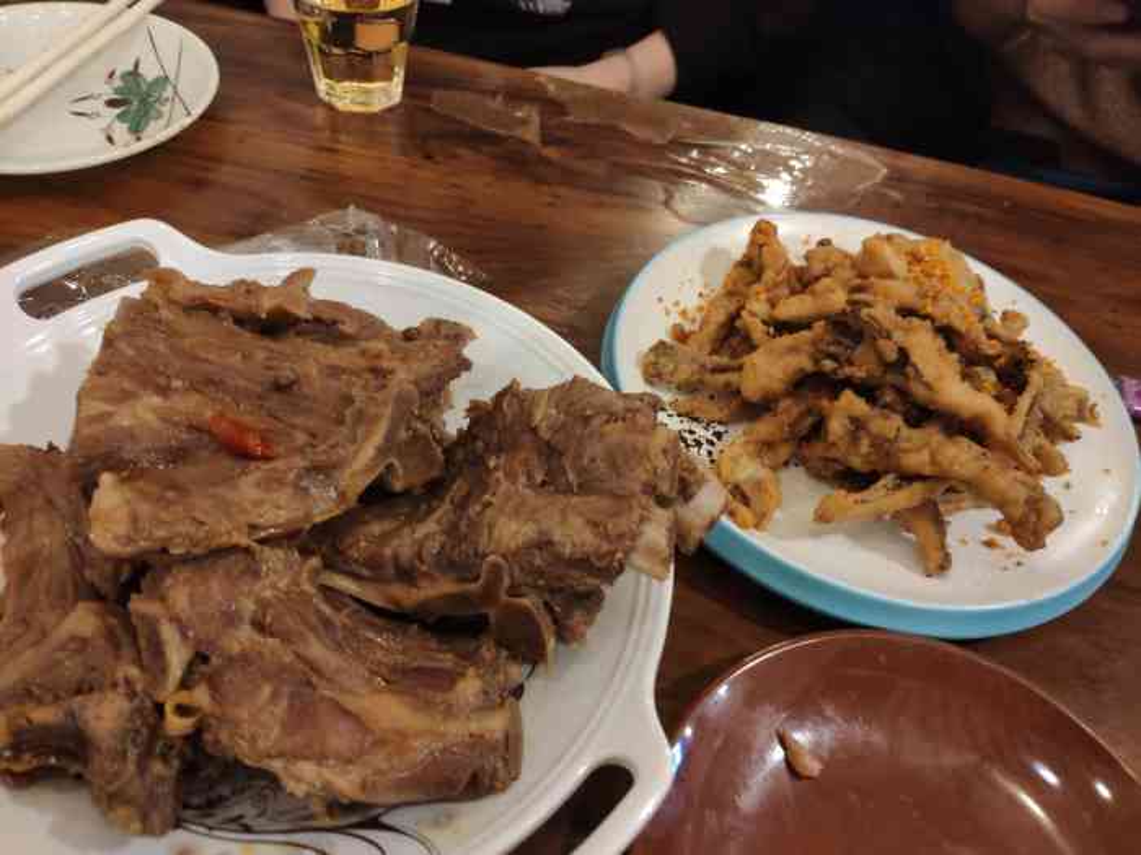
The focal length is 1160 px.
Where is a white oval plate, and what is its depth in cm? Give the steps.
Position in the image: (882, 549)
Edges: (628, 295), (1092, 588)
Span in the image = √((1092 − 628)² + (588 − 295)²) = 549 px
True span ≈ 23.7 cm
Depth = focal length × true span ÷ span in the image = 1160 × 23.7 ÷ 549 = 50.1 cm
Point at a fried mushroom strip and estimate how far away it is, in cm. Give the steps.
Position in the image: (936, 461)
Edges: (825, 416), (1060, 517)
Span in the image = √((1060 − 825)² + (517 − 416)²) = 256 px
True span ≈ 10.9 cm
Depth = focal length × true span ÷ span in the image = 1160 × 10.9 ÷ 256 = 49.4 cm
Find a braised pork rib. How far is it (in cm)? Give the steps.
Position in the image: (528, 518)
Edges: (333, 587), (691, 463)
Span in the image = √((691 − 333)² + (587 − 463)²) = 379 px
True span ≈ 12.7 cm
Depth = focal length × true span ÷ span in the image = 1160 × 12.7 ÷ 379 = 38.9 cm
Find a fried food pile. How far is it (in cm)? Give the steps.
Position in the image: (874, 390)
Edges: (675, 324), (1066, 464)
Span in the image = √((1066 − 675)² + (464 − 324)²) = 415 px
True span ≈ 18.9 cm
Depth = focal length × true span ÷ span in the image = 1160 × 18.9 ÷ 415 = 52.8 cm
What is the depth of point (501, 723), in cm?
36.4
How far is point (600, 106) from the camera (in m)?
0.737
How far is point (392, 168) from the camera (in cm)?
67.7
